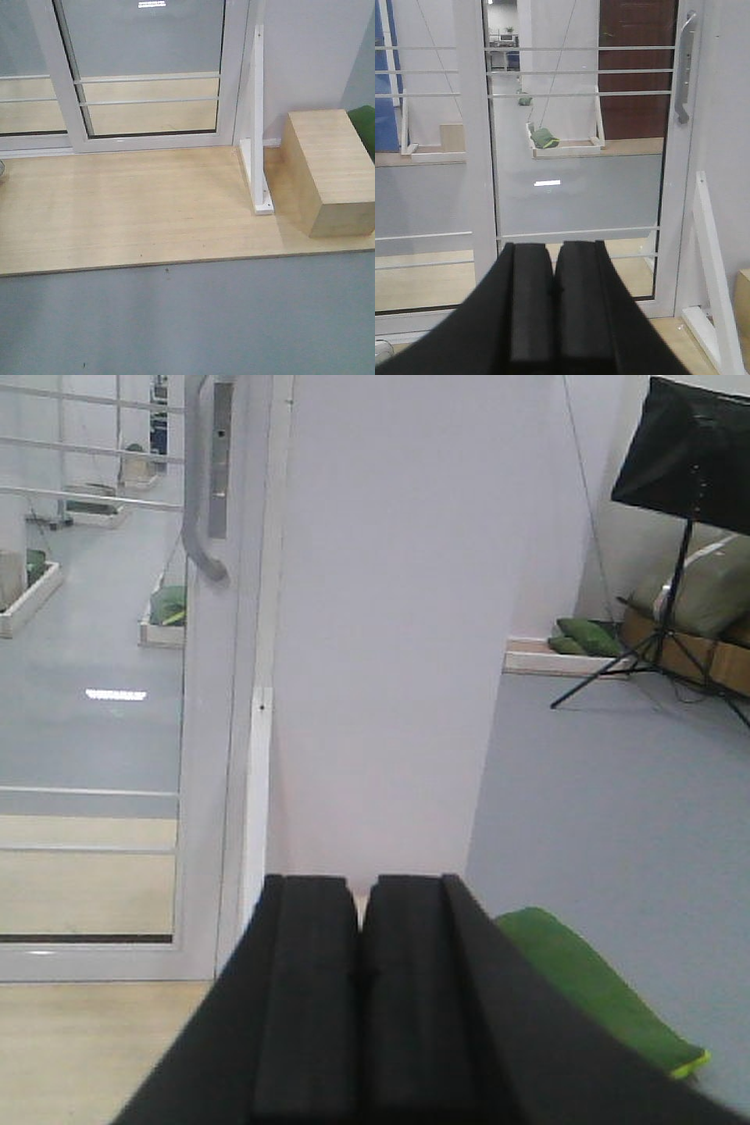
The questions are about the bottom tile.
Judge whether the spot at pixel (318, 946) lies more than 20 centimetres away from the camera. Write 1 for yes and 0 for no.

0

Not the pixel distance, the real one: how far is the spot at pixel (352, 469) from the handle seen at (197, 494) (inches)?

Approx. 9.1 inches.

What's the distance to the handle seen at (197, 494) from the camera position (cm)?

Approx. 108.5 centimetres.

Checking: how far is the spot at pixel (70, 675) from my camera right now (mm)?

Approx. 1203 millimetres.

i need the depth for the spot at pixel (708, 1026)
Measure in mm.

Approx. 1544 millimetres.

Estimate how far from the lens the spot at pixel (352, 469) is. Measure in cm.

Approx. 114.5 centimetres.

